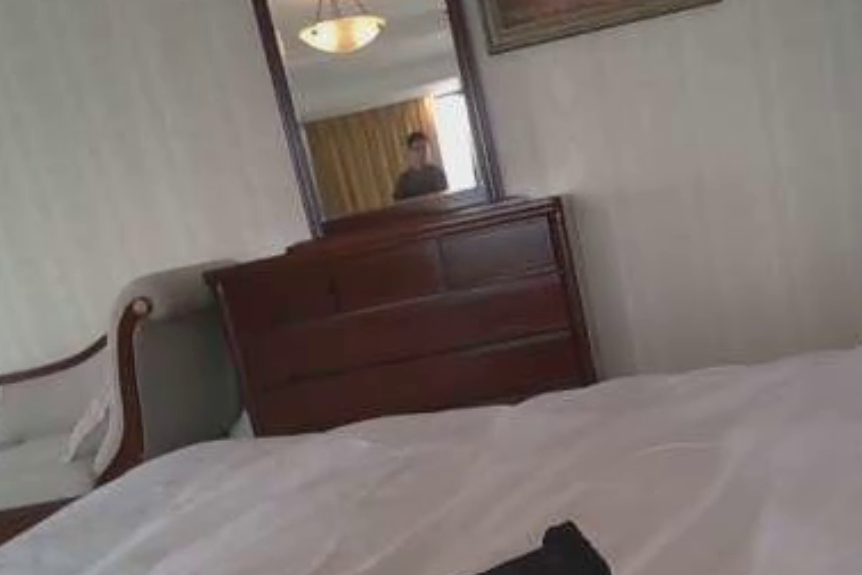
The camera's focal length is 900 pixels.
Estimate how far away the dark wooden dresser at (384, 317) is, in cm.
292.8
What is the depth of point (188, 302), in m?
2.78
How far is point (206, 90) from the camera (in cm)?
317.1
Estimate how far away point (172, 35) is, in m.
3.13
